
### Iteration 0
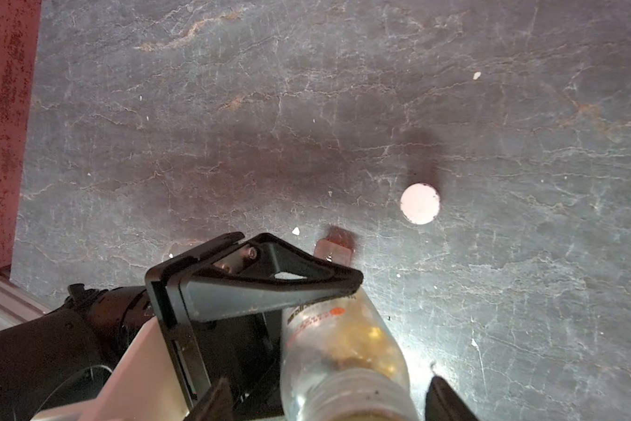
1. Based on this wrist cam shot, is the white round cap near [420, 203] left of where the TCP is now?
nope
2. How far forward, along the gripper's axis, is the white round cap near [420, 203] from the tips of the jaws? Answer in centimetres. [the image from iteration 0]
17.5 centimetres

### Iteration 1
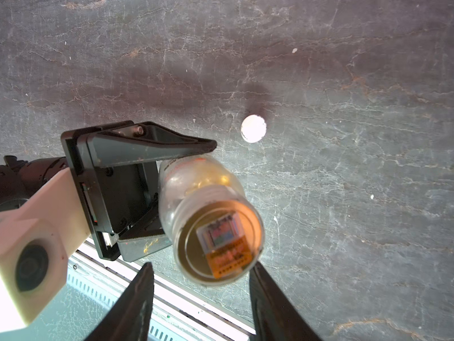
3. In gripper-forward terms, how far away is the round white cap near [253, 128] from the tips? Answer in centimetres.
17.5 centimetres
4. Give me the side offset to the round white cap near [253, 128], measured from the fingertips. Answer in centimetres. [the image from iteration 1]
7.2 centimetres right
